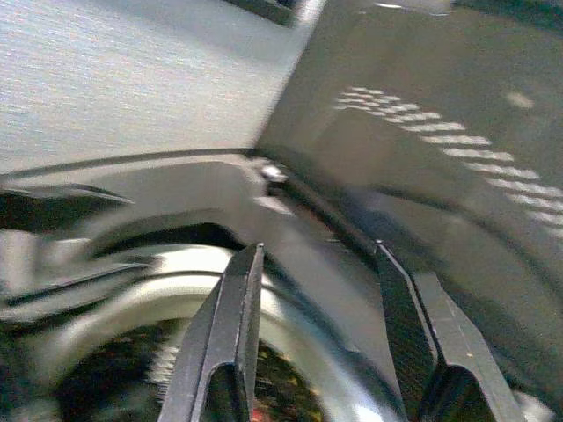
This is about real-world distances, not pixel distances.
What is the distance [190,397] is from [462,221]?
1.042 feet

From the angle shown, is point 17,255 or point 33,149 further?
point 33,149

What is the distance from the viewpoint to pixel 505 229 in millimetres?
299

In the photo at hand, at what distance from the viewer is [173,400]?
0.210ft

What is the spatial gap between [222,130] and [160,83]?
5.65 inches

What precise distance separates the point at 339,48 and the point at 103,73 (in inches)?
11.45

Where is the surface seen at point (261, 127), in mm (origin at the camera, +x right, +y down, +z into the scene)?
(-22, -101, 453)

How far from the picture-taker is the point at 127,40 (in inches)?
17.12

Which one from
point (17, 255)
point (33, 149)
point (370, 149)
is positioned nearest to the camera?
point (17, 255)

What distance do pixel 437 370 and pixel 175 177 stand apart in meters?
0.355

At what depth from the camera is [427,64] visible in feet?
1.050

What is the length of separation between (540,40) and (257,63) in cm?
40.2

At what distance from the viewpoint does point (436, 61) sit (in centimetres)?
31.4

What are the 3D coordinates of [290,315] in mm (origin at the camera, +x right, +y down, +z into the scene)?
(16, 150, 491)

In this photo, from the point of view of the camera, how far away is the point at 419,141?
339 millimetres

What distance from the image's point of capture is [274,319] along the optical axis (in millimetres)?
495

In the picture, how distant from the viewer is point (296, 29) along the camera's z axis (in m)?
0.571

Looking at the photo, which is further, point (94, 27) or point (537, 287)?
point (94, 27)

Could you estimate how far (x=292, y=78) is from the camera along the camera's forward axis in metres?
0.416

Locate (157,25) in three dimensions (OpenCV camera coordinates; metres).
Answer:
(-0.153, -0.229, 0.447)

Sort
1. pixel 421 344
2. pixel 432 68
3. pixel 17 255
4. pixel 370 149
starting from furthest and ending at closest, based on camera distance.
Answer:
pixel 370 149 > pixel 432 68 > pixel 17 255 > pixel 421 344

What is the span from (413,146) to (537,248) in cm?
13.5
